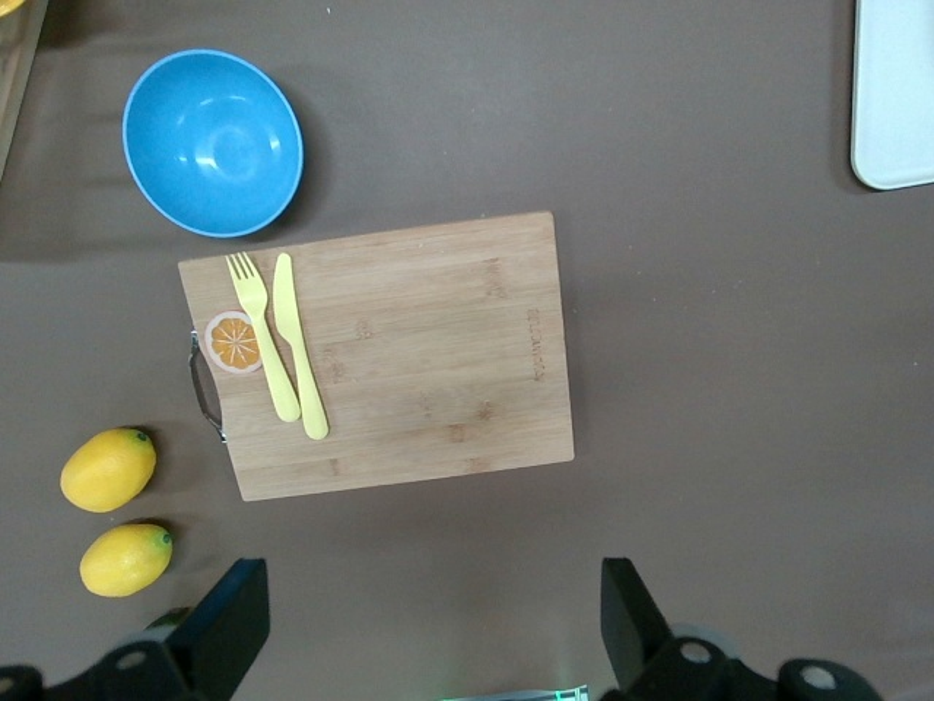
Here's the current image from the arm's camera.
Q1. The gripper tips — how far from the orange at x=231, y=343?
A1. That's about 0.404 meters.

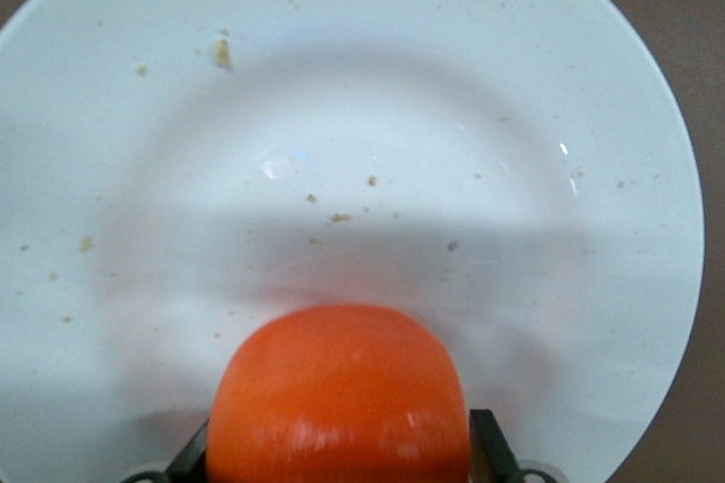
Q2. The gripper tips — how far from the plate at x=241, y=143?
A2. That's about 0.103 meters.

